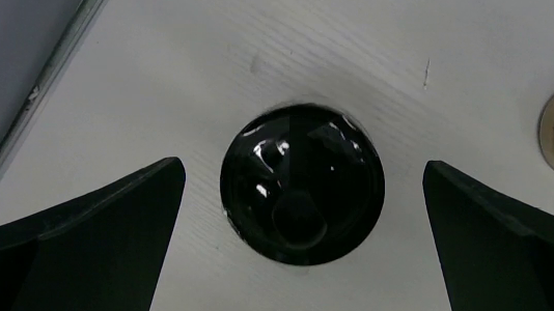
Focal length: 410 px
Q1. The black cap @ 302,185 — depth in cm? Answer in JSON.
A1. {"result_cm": 14}

